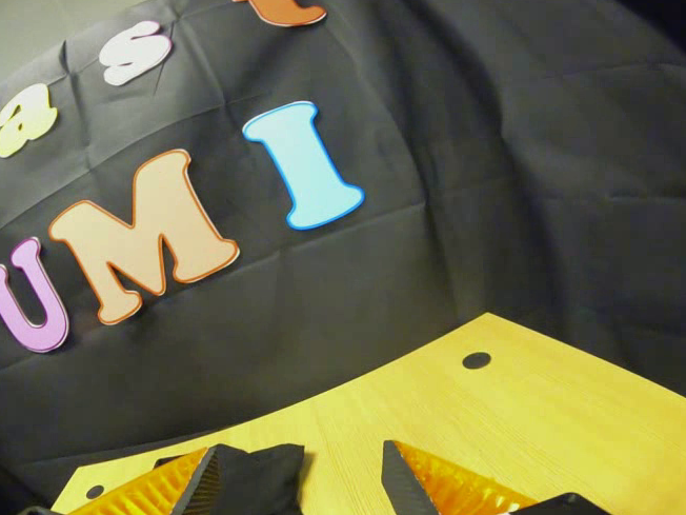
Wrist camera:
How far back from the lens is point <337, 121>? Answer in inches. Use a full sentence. The depth of point <337, 121> is 26.2 in.
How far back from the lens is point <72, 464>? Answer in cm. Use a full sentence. Point <72, 464> has a depth from the camera of 56.7 cm.
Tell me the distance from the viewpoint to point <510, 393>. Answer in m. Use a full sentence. Along the camera's viewing axis, point <510, 393> is 0.442 m out.
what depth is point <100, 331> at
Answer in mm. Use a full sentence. The z-distance from the camera to point <100, 331> is 599 mm.
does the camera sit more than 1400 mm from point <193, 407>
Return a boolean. false
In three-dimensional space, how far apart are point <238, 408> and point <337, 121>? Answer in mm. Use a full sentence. The vector from point <238, 408> to point <337, 121> has a length of 718 mm.
